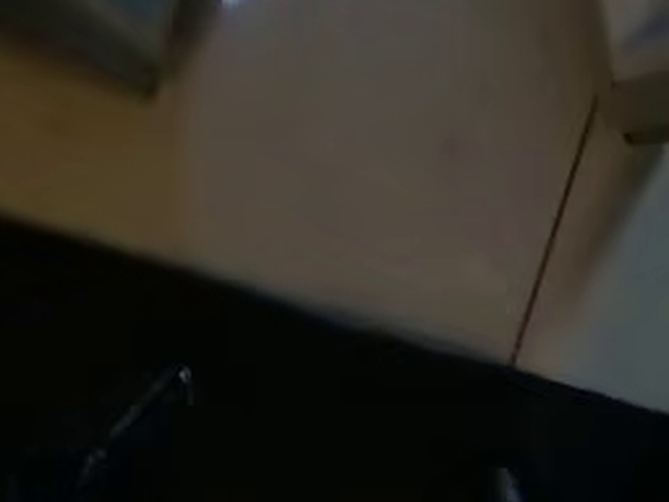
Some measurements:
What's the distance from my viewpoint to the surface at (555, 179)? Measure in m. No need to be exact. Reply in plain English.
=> The surface at (555, 179) has a depth from the camera of 0.61 m.
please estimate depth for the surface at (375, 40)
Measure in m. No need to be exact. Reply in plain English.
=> The camera sees the surface at (375, 40) at a depth of 0.61 m.
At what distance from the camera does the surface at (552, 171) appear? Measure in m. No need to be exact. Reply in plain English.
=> Along the camera's viewing axis, the surface at (552, 171) is 0.61 m out.
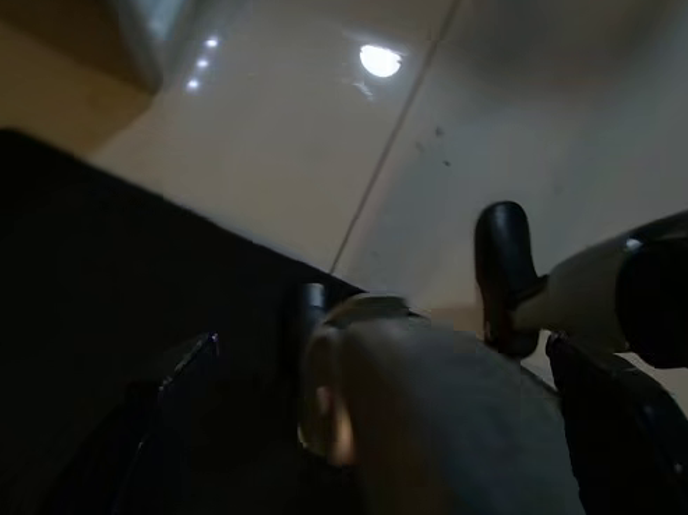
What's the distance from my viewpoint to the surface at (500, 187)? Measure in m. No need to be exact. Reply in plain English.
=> The surface at (500, 187) has a depth from the camera of 0.66 m.
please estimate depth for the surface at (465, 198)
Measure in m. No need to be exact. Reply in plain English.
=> The camera sees the surface at (465, 198) at a depth of 0.66 m.
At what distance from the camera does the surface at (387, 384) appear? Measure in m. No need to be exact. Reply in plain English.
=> Along the camera's viewing axis, the surface at (387, 384) is 0.19 m out.
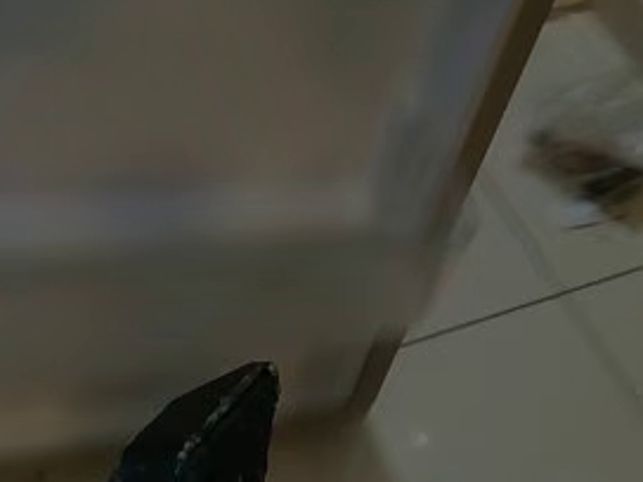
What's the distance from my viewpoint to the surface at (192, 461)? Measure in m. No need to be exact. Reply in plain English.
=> The surface at (192, 461) has a depth from the camera of 0.09 m.
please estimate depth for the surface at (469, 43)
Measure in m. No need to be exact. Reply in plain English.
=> The camera sees the surface at (469, 43) at a depth of 0.40 m.
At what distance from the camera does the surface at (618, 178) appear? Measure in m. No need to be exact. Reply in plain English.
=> Along the camera's viewing axis, the surface at (618, 178) is 1.04 m out.
